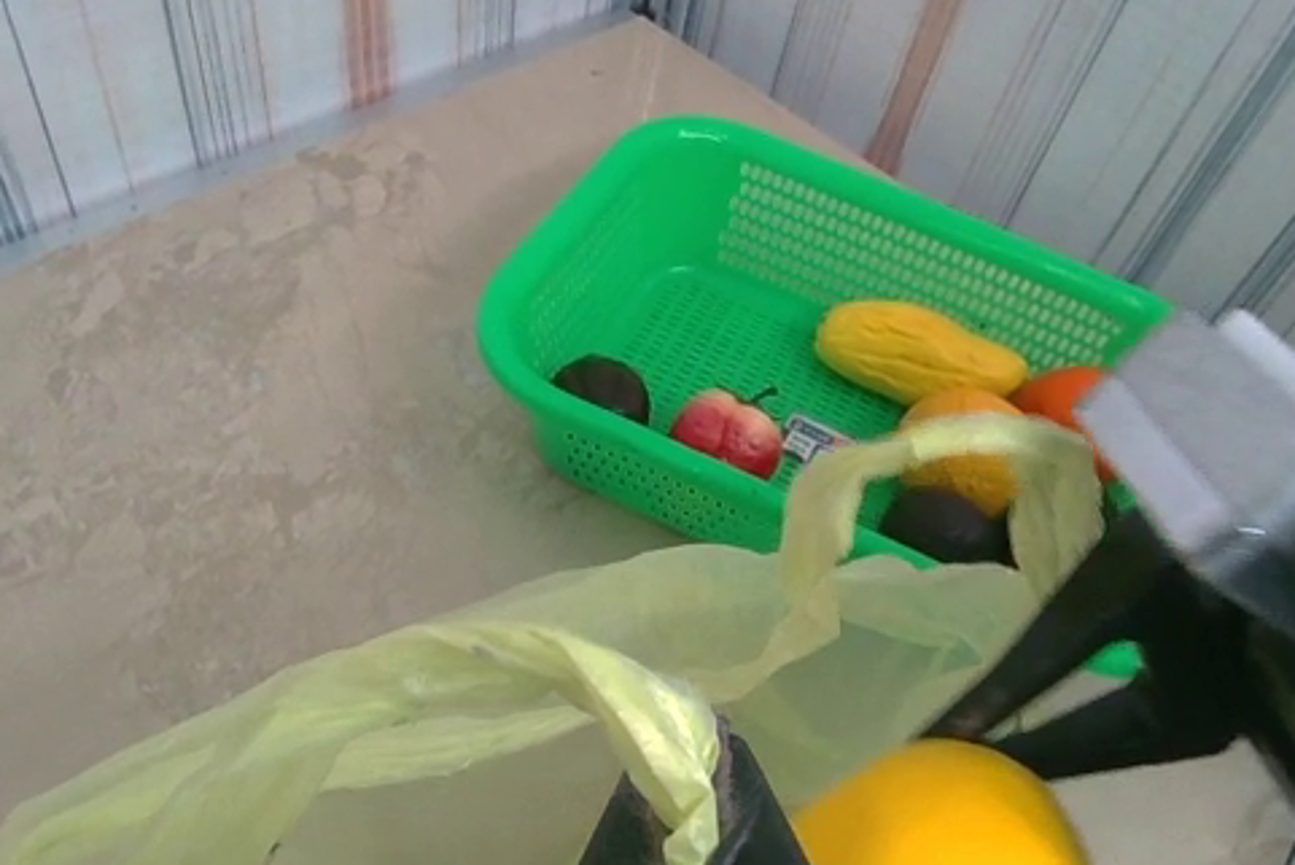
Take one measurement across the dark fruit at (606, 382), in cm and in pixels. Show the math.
True size ≈ 4.9 cm
Edges: (566, 365), (650, 401)
Size in pixels = √((650 - 566)² + (401 - 365)²) = 91 px
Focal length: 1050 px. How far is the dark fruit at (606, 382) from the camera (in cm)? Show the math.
Depth = focal length · true size / size in pixels = 1050 · 4.9 / 91 = 56.5 cm
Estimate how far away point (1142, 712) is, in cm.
21.5
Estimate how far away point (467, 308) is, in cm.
63.8
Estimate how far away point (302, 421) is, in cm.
56.1
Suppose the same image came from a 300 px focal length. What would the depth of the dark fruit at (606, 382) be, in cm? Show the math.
Depth = focal length · true size / size in pixels = 300 · 4.9 / 91 = 16.2 cm
